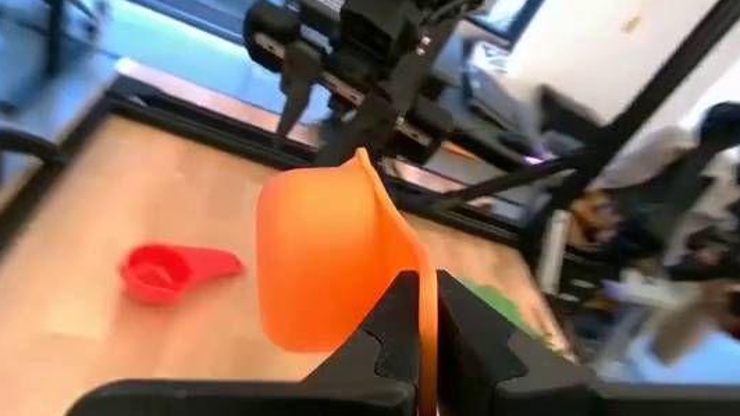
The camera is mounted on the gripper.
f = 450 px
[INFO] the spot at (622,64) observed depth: 133.4 inches
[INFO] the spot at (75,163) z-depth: 20.3 inches
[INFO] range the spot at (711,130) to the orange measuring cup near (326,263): 44.9 inches
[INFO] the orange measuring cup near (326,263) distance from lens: 5.5 inches
